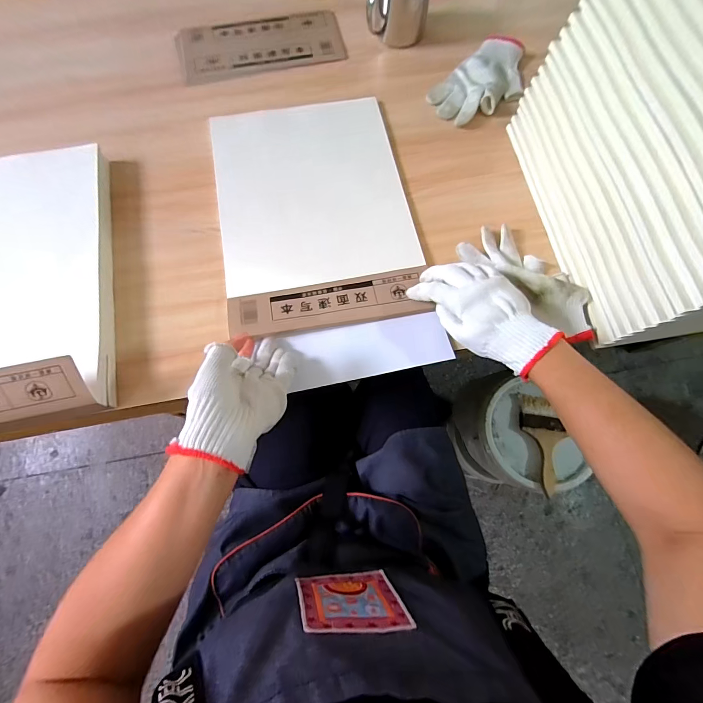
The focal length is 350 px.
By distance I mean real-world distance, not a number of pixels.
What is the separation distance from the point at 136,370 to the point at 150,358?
0.81 inches

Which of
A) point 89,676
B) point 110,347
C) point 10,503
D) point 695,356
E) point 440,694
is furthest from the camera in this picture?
point 695,356

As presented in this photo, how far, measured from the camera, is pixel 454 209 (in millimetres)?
498

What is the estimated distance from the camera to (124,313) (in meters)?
0.445

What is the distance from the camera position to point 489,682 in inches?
8.37

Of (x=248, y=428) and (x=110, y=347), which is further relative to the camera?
(x=110, y=347)

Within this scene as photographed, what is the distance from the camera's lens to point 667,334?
1101 millimetres

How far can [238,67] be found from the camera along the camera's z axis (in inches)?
22.97

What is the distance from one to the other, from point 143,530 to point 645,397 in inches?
66.07

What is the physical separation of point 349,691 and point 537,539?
3.861 ft

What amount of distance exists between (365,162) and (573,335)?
372 millimetres

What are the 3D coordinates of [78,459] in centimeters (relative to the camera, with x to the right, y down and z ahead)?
(-91.7, 36.4, 117.9)

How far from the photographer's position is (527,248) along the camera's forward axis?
489 mm

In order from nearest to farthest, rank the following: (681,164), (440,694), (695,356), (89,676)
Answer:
(440,694), (89,676), (681,164), (695,356)

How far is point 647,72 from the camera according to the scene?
0.335 meters

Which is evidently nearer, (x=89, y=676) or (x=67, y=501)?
(x=89, y=676)

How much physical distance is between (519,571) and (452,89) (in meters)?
1.274

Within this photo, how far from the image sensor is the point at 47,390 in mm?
363

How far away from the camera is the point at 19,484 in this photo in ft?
3.762

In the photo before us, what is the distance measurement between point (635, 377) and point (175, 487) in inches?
64.01

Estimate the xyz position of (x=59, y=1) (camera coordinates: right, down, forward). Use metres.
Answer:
(-0.544, -0.652, 0.654)

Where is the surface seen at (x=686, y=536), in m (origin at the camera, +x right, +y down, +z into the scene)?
(0.259, 0.143, 0.272)

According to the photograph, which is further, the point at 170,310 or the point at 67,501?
the point at 67,501
